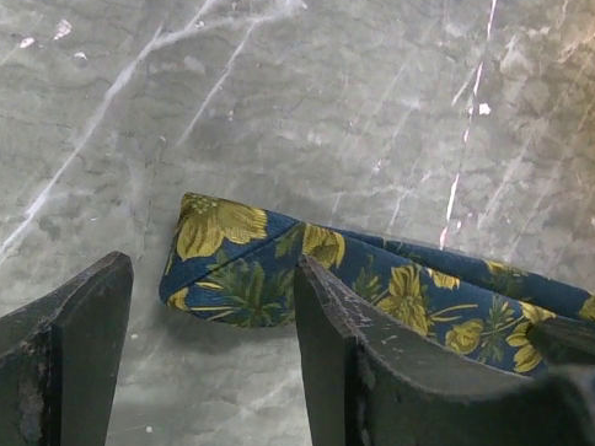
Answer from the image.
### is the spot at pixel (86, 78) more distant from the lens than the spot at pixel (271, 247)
nope

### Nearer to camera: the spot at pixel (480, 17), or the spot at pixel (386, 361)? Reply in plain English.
Between the spot at pixel (386, 361) and the spot at pixel (480, 17), the nearer to the camera turns out to be the spot at pixel (386, 361).

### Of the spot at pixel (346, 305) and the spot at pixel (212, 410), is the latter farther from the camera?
yep

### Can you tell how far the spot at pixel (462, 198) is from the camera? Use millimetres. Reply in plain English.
Along the camera's viewing axis, the spot at pixel (462, 198) is 275 mm out.

